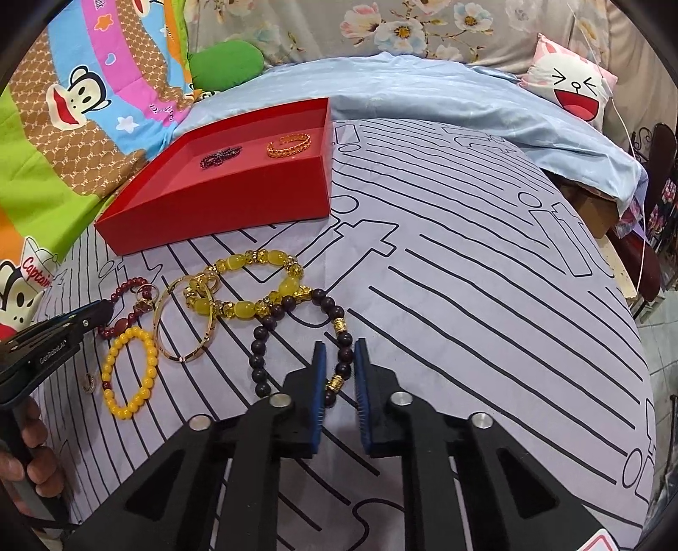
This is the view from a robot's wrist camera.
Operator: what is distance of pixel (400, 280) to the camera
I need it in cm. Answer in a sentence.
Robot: Looking through the camera, pixel (400, 280) is about 15.1 centimeters away.
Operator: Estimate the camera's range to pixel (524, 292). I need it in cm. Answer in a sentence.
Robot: The distance from the camera to pixel (524, 292) is 13.3 centimeters.
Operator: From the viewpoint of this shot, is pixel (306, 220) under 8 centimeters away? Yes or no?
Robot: No
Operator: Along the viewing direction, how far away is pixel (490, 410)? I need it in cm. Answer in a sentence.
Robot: Pixel (490, 410) sits 9.8 centimeters from the camera.
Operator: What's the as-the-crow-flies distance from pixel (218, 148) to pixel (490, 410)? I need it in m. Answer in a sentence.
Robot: From pixel (218, 148) to pixel (490, 410) it is 0.457 meters.
